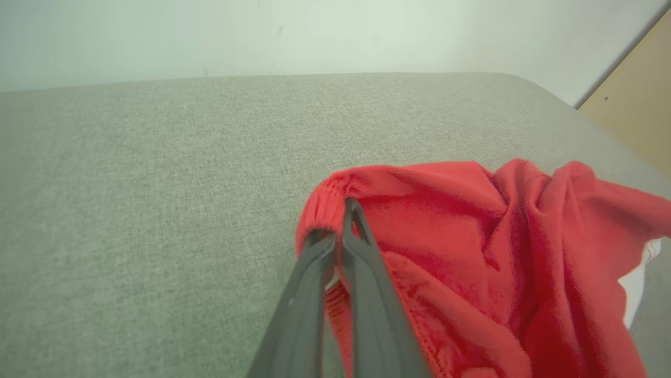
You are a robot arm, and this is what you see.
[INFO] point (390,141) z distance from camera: 22.9 cm.
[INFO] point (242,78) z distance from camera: 27.0 cm.
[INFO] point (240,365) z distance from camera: 10.8 cm.
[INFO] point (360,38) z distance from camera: 45.7 cm.
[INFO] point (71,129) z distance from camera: 17.5 cm.
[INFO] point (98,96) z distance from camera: 20.8 cm.
